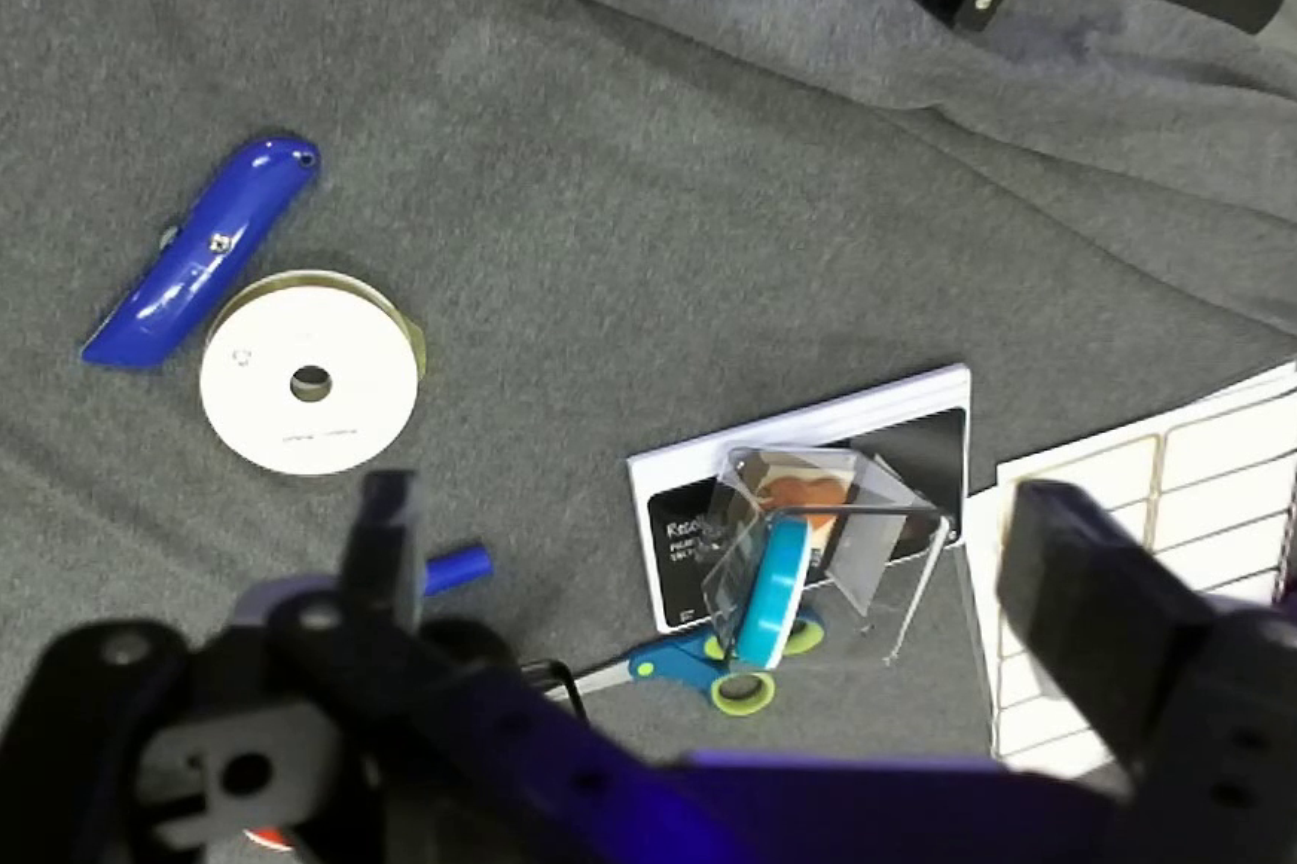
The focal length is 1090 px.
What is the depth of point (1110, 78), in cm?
52.7
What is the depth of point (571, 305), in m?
0.551
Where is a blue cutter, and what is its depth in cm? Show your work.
Pixel: (208, 253)
Endpoints: (119, 368), (296, 137)
Size in pixels = sqrt((296 - 119)^2 + (368 - 137)^2) = 291 px
True size ≈ 13.6 cm
Depth = focal length * true size / size in pixels = 1090 * 13.6 / 291 = 50.9 cm
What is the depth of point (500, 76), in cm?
48.7
